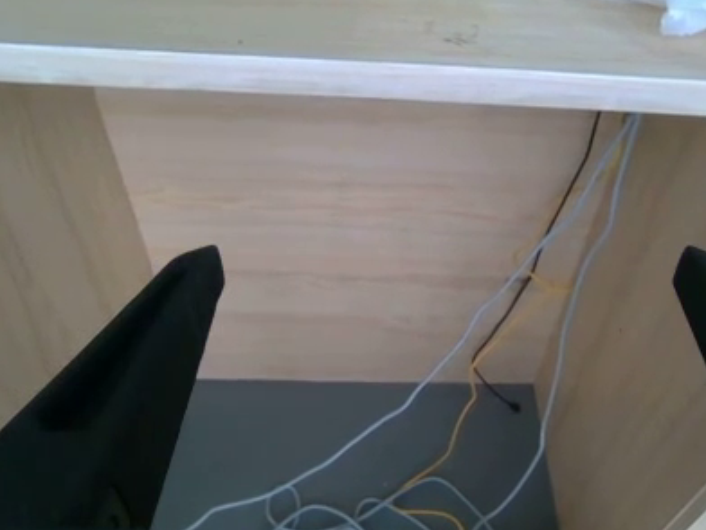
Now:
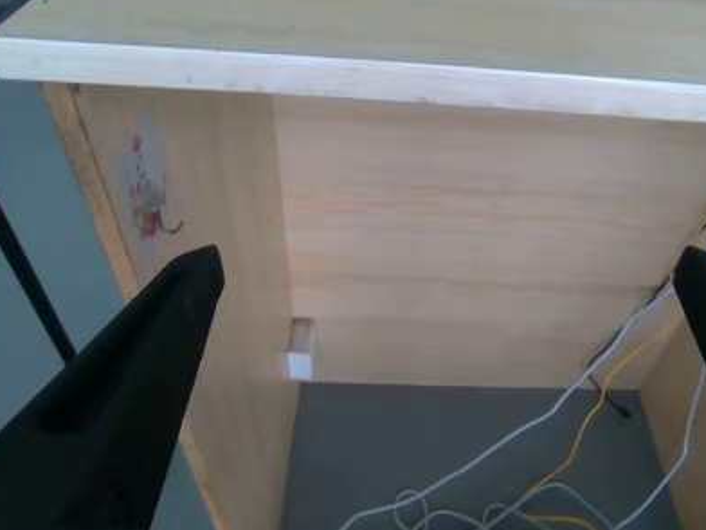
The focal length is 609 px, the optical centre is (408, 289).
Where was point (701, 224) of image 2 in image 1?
[552, 213]
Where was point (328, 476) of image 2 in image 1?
[205, 468]
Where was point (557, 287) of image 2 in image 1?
[423, 279]
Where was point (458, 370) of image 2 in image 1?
[346, 364]
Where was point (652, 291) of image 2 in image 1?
[522, 282]
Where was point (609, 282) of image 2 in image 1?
[474, 273]
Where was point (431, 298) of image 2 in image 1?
[300, 291]
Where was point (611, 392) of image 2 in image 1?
[498, 385]
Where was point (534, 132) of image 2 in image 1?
[358, 122]
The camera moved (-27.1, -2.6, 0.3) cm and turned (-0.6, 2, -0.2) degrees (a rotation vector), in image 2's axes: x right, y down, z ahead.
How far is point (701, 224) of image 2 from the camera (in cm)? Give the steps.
Match in image 1: (552, 213)
Lens distortion: small
Without the rotation = (552, 213) rotated by (0.6, -2, 0.2) degrees = (530, 208)
Shift in x = 530 - 701 = -171 px
Pixels from centre = 530 - 408 = 122 px
Depth = (focal length * move right - pixels from centre * move ahead) / shift = (609 * (-27.1) - 122 * 0.3) / (-171) = (-16503.9 - 36.6) / (-171) = -16540.5 / (-171) = 96.7 cm
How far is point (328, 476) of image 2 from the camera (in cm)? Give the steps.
Match in image 1: (205, 468)
Lens distortion: small
Without the rotation = (205, 468) rotated by (0.6, -2, 0.2) degrees = (181, 463)
Shift in x = 181 - 328 = -147 px
Pixels from centre = 181 - 408 = -227 px
Depth = (focal length * move right - pixels from centre * move ahead) / shift = (609 * (-27.1) - (-227) * 0.3) / (-147) = (-16503.9 - (-68.1)) / (-147) = -16435.8 / (-147) = 111.8 cm
